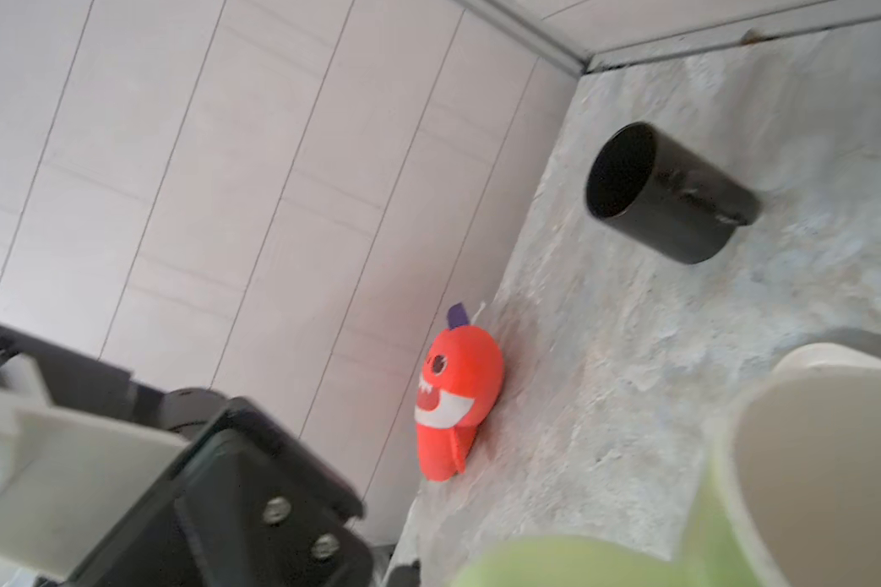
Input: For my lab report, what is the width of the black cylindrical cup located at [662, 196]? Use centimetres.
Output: 7.9 cm.
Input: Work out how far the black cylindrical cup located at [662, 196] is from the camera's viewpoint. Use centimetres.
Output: 43.4 cm.
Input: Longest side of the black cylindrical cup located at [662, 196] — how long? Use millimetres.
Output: 128 mm.
